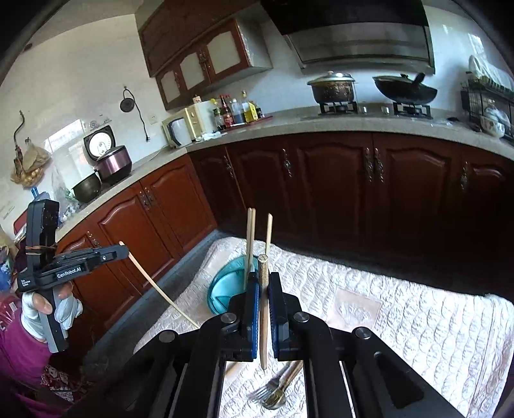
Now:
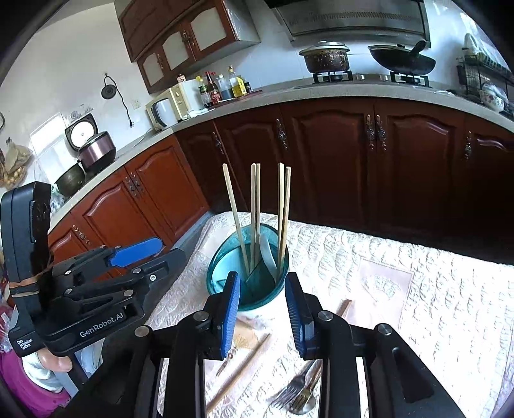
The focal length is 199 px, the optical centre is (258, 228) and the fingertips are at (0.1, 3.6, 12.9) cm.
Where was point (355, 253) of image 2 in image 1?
[333, 282]
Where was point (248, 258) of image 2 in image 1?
[242, 280]
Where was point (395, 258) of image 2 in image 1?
[366, 288]
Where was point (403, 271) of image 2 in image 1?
[373, 300]
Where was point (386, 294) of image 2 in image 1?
[356, 318]
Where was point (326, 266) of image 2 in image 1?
[307, 291]
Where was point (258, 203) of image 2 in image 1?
[251, 240]
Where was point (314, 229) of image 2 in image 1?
[300, 259]
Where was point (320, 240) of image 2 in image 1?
[304, 269]
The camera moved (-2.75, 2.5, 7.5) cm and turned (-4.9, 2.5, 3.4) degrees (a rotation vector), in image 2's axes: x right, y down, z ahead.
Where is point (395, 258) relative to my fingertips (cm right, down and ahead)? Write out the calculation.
In image 1: (366, 288)
Lens distortion: too large to triangulate
Estimated depth ≈ 26.9 cm
Right of the camera ≈ 22.6 cm
Down from the camera ≈ 4.9 cm
From the fingertips = (right, down, depth) - fingertips = (22.6, 4.9, 26.9) - (0.1, 3.6, 12.9) = (22.5, 1.3, 14.0) cm
Is that point where the fingertips would close? no
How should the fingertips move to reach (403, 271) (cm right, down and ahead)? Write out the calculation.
In image 1: (373, 300)
Lens distortion: too large to triangulate
Estimated depth ≈ 25.5 cm
Right of the camera ≈ 23.6 cm
Down from the camera ≈ 7.0 cm
From the fingertips = (right, down, depth) - fingertips = (23.6, 7.0, 25.5) - (0.1, 3.6, 12.9) = (23.5, 3.4, 12.6) cm
Is that point where the fingertips would close? no
